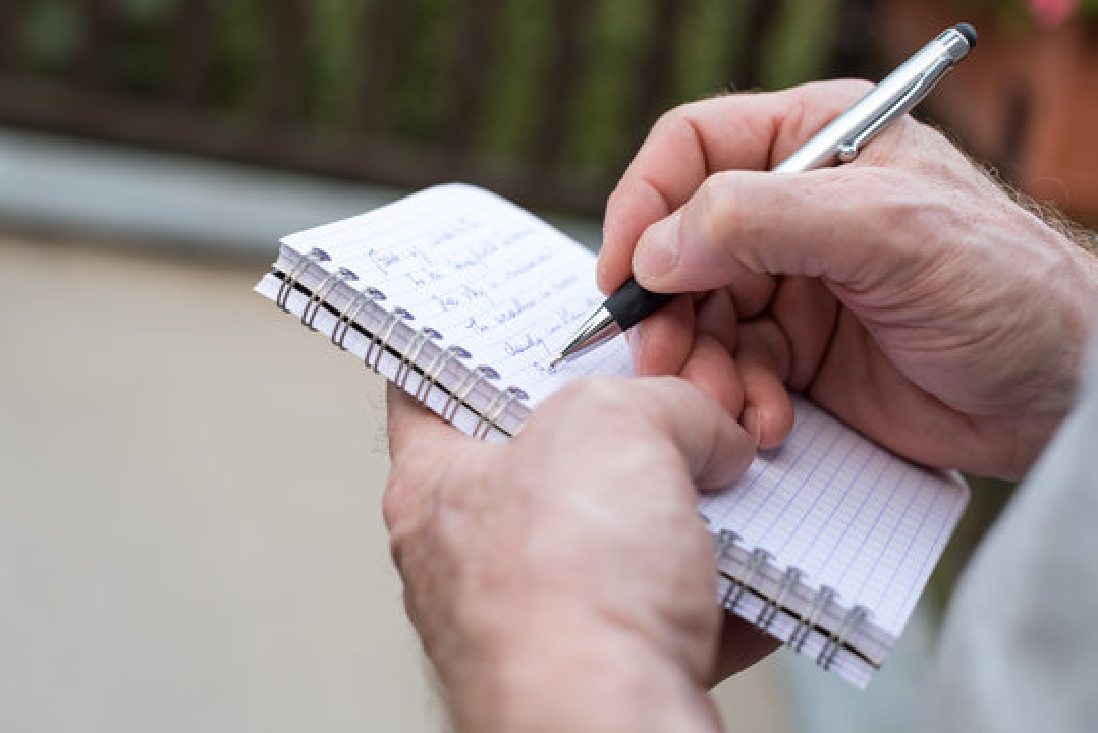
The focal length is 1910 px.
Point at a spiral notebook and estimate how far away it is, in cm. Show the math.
Location: (489, 373)
Edges: (318, 227), (917, 593)
Size in pixels = √((917 − 318)² + (593 − 227)²) = 702 px
Actual size ≈ 14.2 cm
Distance from the camera = focal length × actual size ÷ size in pixels = 1910 × 14.2 ÷ 702 = 38.6 cm
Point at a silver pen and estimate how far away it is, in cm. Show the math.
Location: (797, 161)
Edges: (553, 365), (972, 31)
Size in pixels = √((972 − 553)² + (365 − 31)²) = 536 px
Actual size ≈ 11.8 cm
Distance from the camera = focal length × actual size ÷ size in pixels = 1910 × 11.8 ÷ 536 = 42.0 cm
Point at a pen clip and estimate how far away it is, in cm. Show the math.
Location: (893, 110)
Edges: (840, 157), (950, 62)
Size in pixels = √((950 − 840)² + (157 − 62)²) = 145 px
Actual size ≈ 3.2 cm
Distance from the camera = focal length × actual size ÷ size in pixels = 1910 × 3.2 ÷ 145 = 42.2 cm
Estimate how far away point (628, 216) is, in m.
0.425
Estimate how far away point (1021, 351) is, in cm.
40.2
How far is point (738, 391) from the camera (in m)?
0.408
